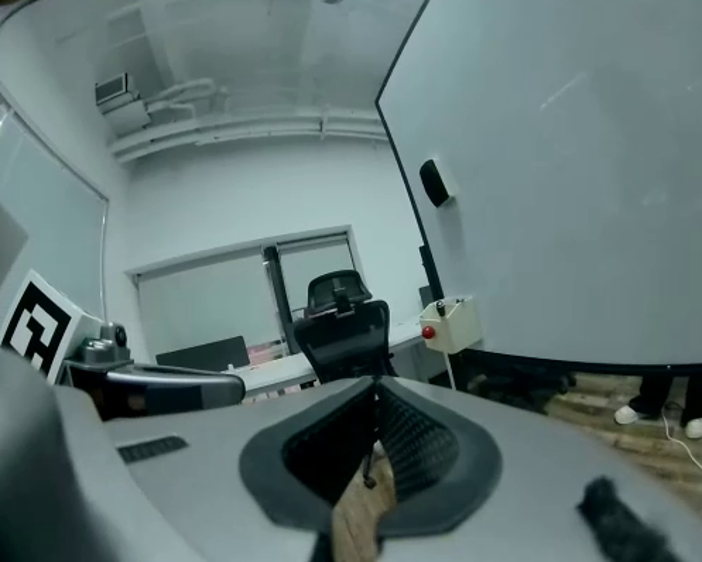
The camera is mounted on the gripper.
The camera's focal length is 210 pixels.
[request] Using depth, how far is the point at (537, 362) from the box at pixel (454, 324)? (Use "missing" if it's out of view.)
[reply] 18.8 cm.
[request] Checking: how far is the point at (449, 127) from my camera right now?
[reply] 37.4 cm.
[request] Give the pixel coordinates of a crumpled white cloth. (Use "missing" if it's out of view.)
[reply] missing
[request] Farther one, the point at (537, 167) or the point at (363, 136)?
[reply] The point at (363, 136).
